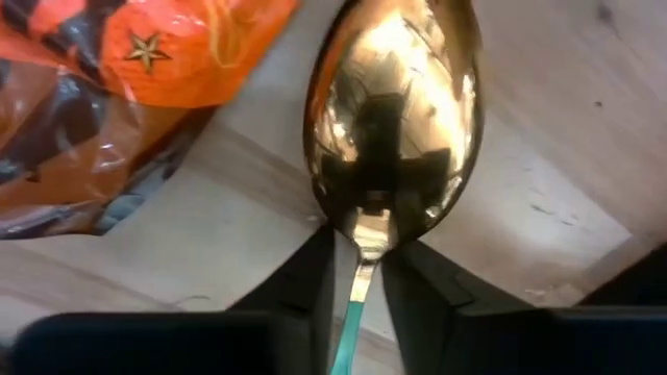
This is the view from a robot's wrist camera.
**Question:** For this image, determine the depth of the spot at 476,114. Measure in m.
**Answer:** 0.079

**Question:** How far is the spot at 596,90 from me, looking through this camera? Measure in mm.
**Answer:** 95

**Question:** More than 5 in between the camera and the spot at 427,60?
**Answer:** no

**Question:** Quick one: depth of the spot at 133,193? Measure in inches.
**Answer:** 2.9

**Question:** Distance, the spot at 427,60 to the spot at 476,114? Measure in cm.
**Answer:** 1.8

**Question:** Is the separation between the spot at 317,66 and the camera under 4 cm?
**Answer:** no

